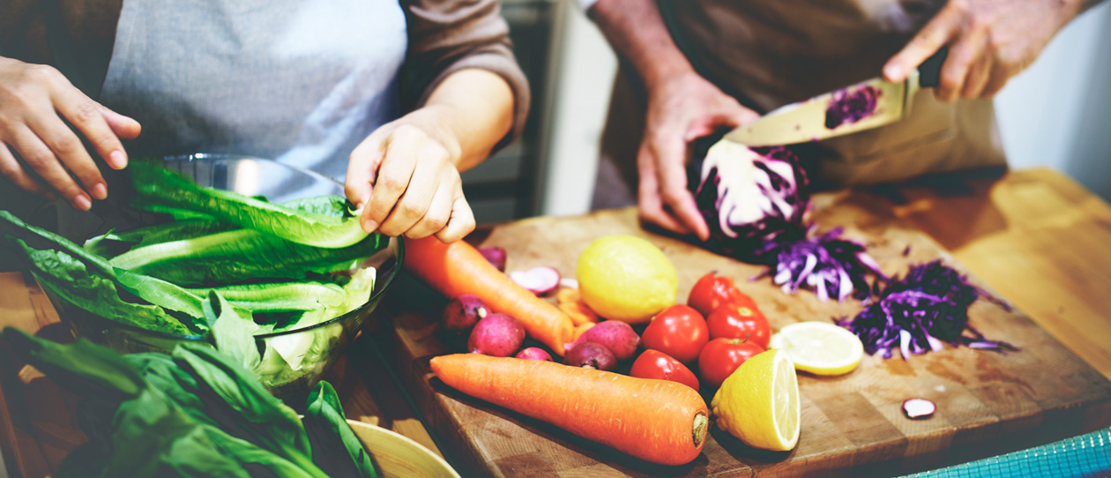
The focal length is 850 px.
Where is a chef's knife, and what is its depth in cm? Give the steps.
Position in the image: (841, 109)
Endpoints: (726, 138), (939, 76)
Apparent size = sqrt((939 - 726)^2 + (138 - 76)^2) = 222 px
Real size ≈ 21.4 cm
Distance from the camera = focal length * real size / apparent size = 850 * 21.4 / 222 = 81.9 cm
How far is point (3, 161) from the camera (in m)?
0.51
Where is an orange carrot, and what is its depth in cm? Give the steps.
Position in the image: (588, 402)
Endpoints: (432, 362), (705, 431)
Apparent size = sqrt((705 - 432)^2 + (431 - 362)^2) = 282 px
Real size ≈ 18.7 cm
Distance from the camera = focal length * real size / apparent size = 850 * 18.7 / 282 = 56.4 cm
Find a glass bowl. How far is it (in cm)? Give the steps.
Position in the image: (277, 348)
Endpoints: (43, 288), (397, 274)
Apparent size = sqrt((397 - 43)^2 + (288 - 274)^2) = 354 px
Real size ≈ 22.1 cm
Distance from the camera = focal length * real size / apparent size = 850 * 22.1 / 354 = 53.1 cm
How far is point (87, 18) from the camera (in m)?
0.58
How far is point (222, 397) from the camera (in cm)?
44.1
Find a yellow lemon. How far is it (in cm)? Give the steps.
Position in the image: (626, 278)
Endpoints: (577, 264), (675, 294)
Apparent size = sqrt((675 - 577)^2 + (294 - 264)^2) = 102 px
Real size ≈ 8.1 cm
Distance from the camera = focal length * real size / apparent size = 850 * 8.1 / 102 = 67.5 cm
